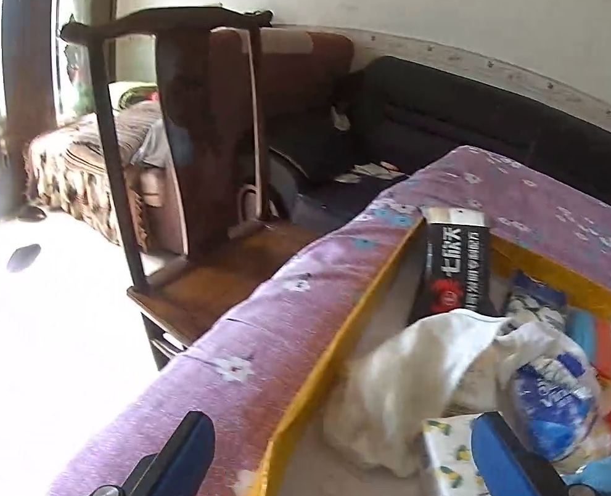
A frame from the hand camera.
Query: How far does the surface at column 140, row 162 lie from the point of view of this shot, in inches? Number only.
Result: 56.0
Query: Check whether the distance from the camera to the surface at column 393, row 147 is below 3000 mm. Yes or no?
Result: Yes
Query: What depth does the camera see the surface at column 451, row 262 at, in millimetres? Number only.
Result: 271
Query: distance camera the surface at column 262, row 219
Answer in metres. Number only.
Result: 0.954
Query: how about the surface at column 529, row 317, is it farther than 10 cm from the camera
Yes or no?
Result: Yes
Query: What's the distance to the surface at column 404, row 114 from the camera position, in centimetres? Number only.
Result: 157.0
